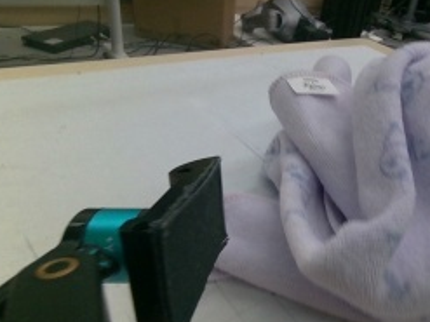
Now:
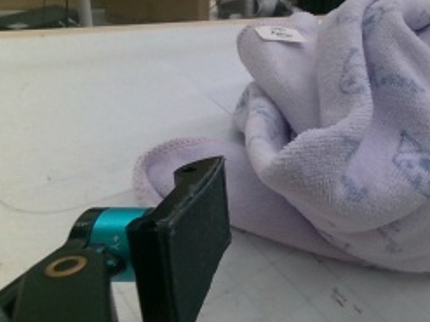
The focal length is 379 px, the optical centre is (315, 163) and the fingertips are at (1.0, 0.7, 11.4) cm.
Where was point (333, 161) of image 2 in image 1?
[376, 258]
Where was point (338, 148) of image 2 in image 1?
[381, 244]
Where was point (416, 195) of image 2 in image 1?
out of view
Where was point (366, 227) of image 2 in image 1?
[406, 317]
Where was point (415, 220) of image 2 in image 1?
out of view
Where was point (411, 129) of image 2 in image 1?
out of view
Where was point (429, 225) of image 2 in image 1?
out of view
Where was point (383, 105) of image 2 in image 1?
[423, 181]
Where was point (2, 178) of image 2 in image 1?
[40, 233]
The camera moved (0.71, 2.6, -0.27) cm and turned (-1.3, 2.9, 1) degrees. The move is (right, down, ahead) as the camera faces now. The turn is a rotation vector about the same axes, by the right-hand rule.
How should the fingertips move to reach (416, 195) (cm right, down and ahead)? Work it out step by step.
In image 1: out of view, so can't triangulate
Depth by eye: about 14.2 cm
Right of the camera = (x - centre x) * depth / focal length = (416 - 315) * 14.2 / 379 = 3.8 cm
Down from the camera = (y - centre y) * depth / focal length = (195 - 163) * 14.2 / 379 = 1.2 cm
From the fingertips = (right, down, depth) - fingertips = (3.8, 1.2, 14.2) - (1.0, 0.7, 11.4) = (2.8, 0.5, 2.8) cm
Between the fingers? no
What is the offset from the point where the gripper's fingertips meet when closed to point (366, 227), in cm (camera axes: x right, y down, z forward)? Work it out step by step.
In image 1: (406, 317)
Lens distortion: small
Without the rotation = (406, 317) rotated by (1.3, -2.9, -1) degrees = (388, 304)
Shift in y = 304 - 227 = 77 px
Pixels from centre = 304 - 163 = 141 px
Depth = (focal length * move down - pixels from centre * move ahead) / shift = (379 * 2.6 - 141 * (-0.27)) / 77 = (985.4 - (-38.07)) / 77 = 1023.47 / 77 = 13.3 cm
Right of the camera = (x - centre x) * depth / focal length = (366 - 315) * 13.3 / 379 = 1.8 cm
Down from the camera = (y - centre y) * depth / focal length = (227 - 163) * 13.3 / 379 = 2.2 cm
From the fingertips = (right, down, depth) - fingertips = (1.8, 2.2, 13.3) - (1.0, 0.7, 11.4) = (0.8, 1.5, 1.9) cm
Between the fingers? no
